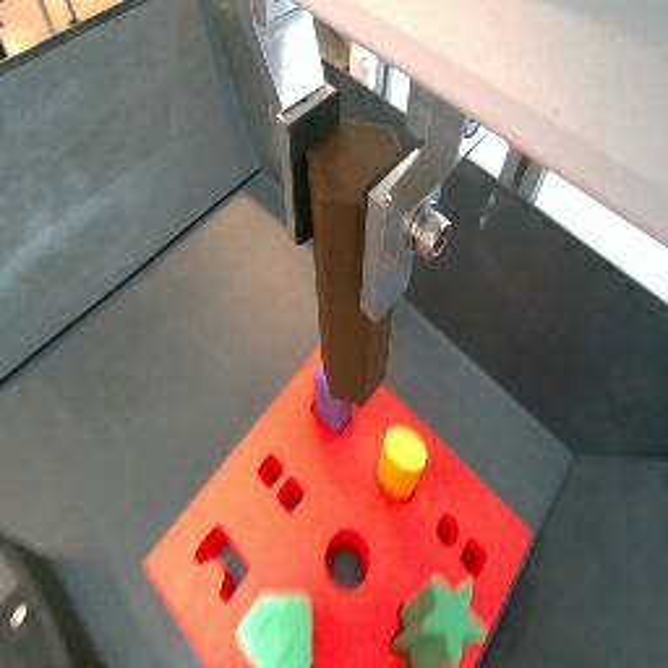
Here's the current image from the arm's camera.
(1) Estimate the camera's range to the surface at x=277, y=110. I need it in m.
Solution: 0.129 m
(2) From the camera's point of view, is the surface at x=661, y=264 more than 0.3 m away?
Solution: yes
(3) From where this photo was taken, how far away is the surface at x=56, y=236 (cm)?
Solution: 46.4 cm
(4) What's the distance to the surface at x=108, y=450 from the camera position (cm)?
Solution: 41.6 cm
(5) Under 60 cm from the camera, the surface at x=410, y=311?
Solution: yes
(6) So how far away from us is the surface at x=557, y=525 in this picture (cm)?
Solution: 38.0 cm
